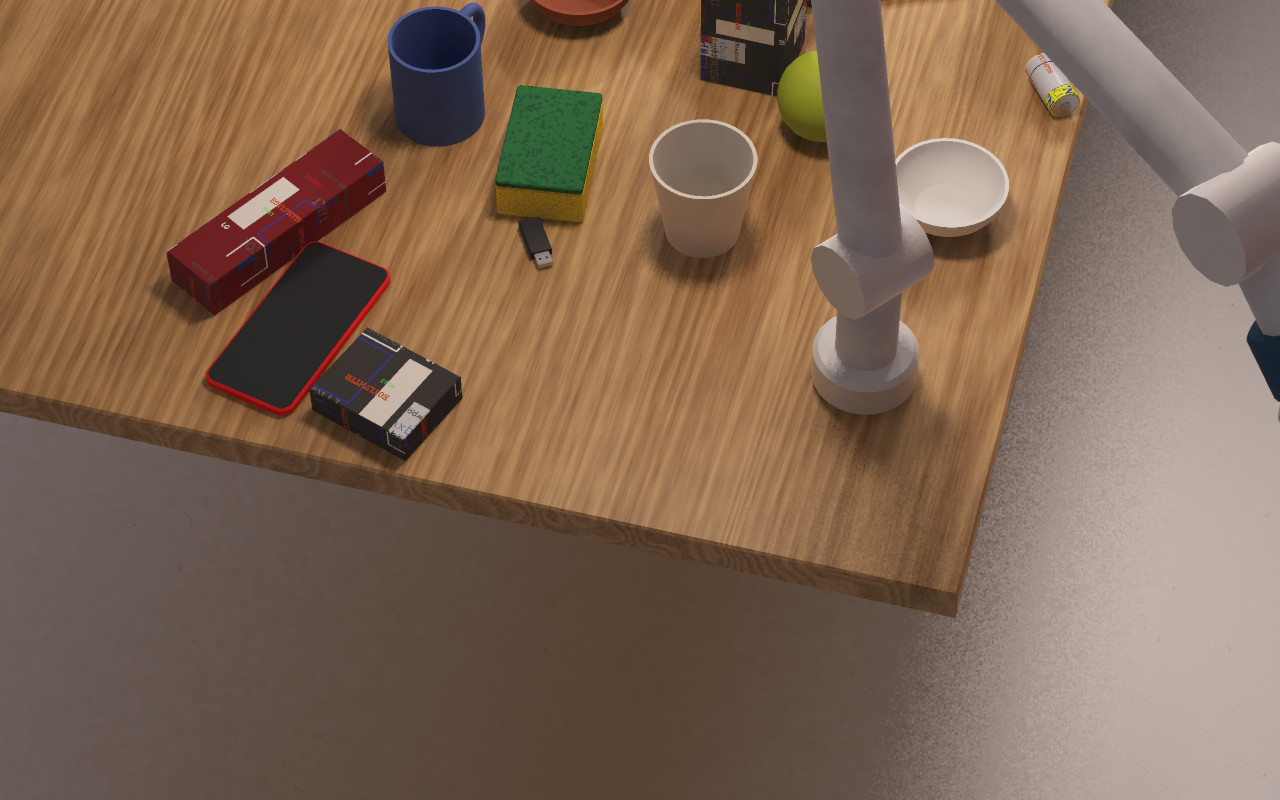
Estimate how far from the lens the point at (822, 373) is. Answer in m. Answer in JSON.
Answer:
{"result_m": 2.41}
Camera-to-battery near (1052, 86) range (m)? Answer in JSON.
Answer:
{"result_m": 2.60}
Tell me the distance from the camera to the mug near (438, 74). Answer in m. Answer in JSON.
Answer:
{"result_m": 2.53}
The sponge near (549, 153) from the battery near (1052, 86), distance (m)? Answer in JSON.
Answer:
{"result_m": 0.41}
Is the point at (291, 479) at a shallower depth than the sponge near (549, 153)? Answer in JSON.
Answer:
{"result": false}
I'd like the distance from the camera to the phone near (298, 328). Answer in m. Answer in JSON.
Answer:
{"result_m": 2.47}
